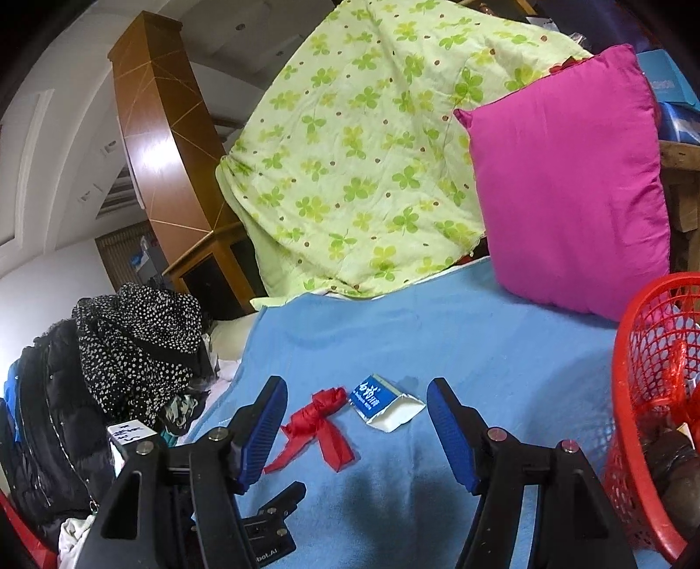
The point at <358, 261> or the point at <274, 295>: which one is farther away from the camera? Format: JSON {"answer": "point at <274, 295>"}
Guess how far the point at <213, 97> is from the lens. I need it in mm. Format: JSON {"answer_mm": 2092}
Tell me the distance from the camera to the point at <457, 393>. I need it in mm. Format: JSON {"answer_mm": 317}
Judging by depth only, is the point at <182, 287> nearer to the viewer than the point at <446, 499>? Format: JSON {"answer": false}
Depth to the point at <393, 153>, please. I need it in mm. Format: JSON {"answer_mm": 873}
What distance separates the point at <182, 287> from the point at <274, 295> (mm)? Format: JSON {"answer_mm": 498}
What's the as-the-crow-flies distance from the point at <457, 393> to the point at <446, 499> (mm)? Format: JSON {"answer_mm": 145}
